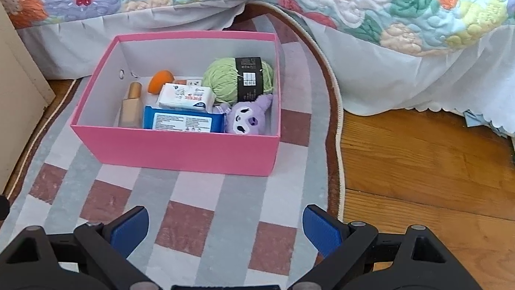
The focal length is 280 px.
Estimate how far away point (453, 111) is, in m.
0.435
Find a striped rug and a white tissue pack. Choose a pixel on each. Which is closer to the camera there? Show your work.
Striped rug: at (191, 223), depth ≈ 36.9 cm
White tissue pack: at (186, 97), depth ≈ 41.6 cm
Comparison: 36.9 < 41.6
Closer to the camera: striped rug
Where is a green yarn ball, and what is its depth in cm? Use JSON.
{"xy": [237, 79], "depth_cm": 41.8}
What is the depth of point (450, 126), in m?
0.446
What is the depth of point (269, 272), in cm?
33.0
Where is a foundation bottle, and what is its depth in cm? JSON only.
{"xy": [130, 107], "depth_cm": 43.8}
